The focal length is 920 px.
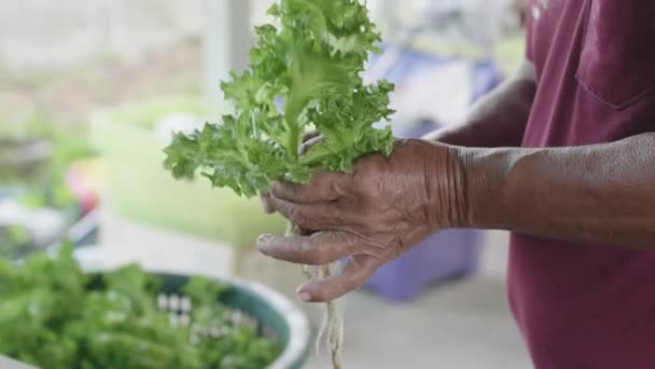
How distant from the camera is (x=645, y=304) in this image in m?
1.08

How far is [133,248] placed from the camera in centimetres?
258

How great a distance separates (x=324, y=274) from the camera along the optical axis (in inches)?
40.6

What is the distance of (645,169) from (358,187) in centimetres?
27

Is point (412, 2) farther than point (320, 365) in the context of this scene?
Yes

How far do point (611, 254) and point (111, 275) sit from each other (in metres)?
1.10

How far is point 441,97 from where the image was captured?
121 inches

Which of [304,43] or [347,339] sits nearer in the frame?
[304,43]

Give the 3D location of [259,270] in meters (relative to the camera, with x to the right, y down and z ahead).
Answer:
(-0.18, 0.23, 2.49)

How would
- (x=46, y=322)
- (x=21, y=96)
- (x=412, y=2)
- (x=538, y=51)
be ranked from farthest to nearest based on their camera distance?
(x=412, y=2) > (x=21, y=96) > (x=46, y=322) > (x=538, y=51)

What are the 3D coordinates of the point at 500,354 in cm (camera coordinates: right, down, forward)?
(53, 52, 283)

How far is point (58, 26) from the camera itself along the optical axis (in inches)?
135

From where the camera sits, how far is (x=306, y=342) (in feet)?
5.39

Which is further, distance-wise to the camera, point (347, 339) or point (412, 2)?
point (412, 2)

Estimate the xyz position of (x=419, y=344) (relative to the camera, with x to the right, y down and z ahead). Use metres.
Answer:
(0.29, 0.50, 2.86)

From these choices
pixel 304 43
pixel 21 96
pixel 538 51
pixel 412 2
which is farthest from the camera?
pixel 412 2

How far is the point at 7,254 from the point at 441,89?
1.50 metres

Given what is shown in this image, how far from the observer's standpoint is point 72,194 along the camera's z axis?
127 inches

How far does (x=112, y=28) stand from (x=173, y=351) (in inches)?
86.9

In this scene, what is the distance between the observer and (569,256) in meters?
1.14

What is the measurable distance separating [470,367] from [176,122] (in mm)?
1119

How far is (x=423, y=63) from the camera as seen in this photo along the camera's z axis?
3309 mm

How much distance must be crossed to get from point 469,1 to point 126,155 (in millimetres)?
1602
